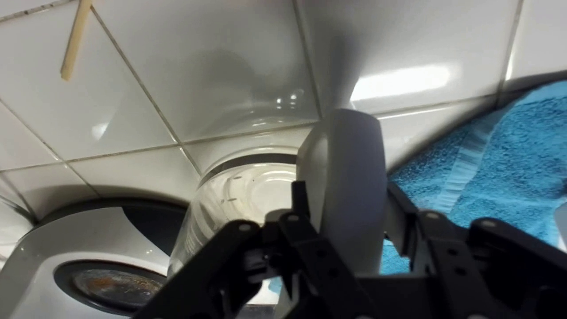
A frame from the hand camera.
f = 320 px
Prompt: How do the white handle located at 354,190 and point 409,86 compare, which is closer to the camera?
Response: the white handle located at 354,190

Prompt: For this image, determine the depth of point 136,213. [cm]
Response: 27.4 cm

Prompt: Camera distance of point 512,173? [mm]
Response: 236 mm

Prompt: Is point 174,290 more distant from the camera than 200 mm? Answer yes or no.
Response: no

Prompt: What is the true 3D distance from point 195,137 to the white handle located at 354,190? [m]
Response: 0.151 m

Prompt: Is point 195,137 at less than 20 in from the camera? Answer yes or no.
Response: yes

